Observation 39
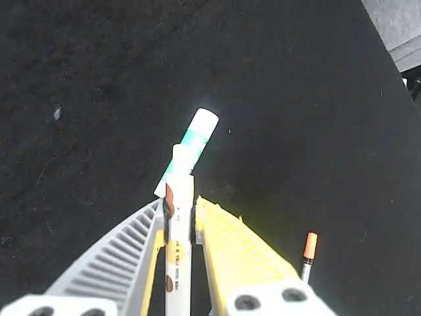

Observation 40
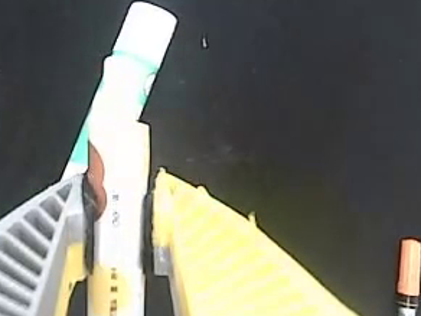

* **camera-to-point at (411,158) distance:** 33.5 cm
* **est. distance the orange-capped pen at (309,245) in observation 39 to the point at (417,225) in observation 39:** 17.7 cm
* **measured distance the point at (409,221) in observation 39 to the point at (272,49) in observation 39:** 28.5 cm
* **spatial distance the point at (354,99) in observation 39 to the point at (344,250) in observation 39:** 16.9 cm
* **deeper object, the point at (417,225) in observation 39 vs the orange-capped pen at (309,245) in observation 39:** the point at (417,225) in observation 39
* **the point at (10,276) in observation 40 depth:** 10.5 cm
